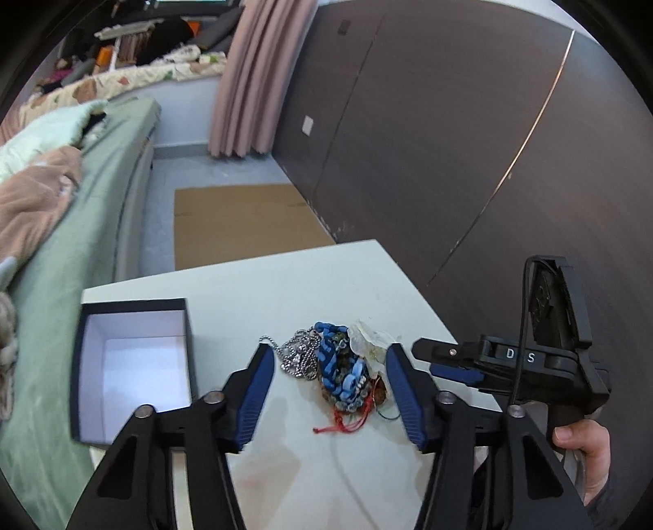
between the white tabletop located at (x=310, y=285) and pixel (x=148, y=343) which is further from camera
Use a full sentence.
Comparing the white tabletop located at (x=310, y=285) with pixel (x=148, y=343), the object at greater depth is the white tabletop located at (x=310, y=285).
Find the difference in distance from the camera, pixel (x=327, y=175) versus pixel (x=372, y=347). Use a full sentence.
The difference in camera distance, pixel (x=327, y=175) minus pixel (x=372, y=347), is 87.5cm.
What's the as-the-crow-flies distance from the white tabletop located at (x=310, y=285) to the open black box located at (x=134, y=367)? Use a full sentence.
Going straight from the white tabletop located at (x=310, y=285) to the open black box located at (x=134, y=367) covers 22.5cm.
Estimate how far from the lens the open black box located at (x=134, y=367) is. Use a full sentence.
In this image, the depth of the open black box located at (x=134, y=367) is roughly 17.3cm.
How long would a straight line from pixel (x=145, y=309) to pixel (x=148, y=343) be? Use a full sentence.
The straight-line distance between pixel (x=145, y=309) and pixel (x=148, y=343) is 4.8cm.
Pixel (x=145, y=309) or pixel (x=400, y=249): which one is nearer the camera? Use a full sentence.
Comparing pixel (x=145, y=309) with pixel (x=400, y=249), the nearer to the camera is pixel (x=145, y=309).
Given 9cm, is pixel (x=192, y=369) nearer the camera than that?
No.
